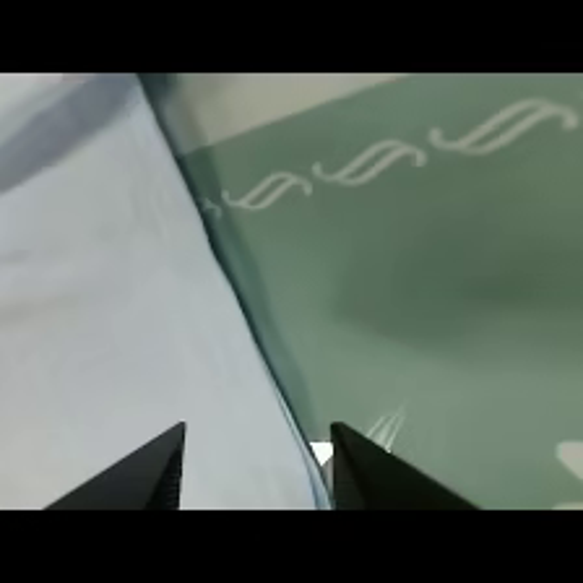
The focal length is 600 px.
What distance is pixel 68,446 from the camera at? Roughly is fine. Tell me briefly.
Pixel 68,446 is at a depth of 351 mm.
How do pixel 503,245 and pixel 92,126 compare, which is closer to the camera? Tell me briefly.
Between pixel 503,245 and pixel 92,126, the one that comes first in depth is pixel 503,245.
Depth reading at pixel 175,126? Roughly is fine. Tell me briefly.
In this image, the depth of pixel 175,126 is roughly 204 mm.
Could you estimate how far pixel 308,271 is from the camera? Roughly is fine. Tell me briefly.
The range from the camera to pixel 308,271 is 198 mm.
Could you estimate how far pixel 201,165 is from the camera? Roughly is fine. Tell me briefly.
Pixel 201,165 appears at a camera distance of 205 mm.
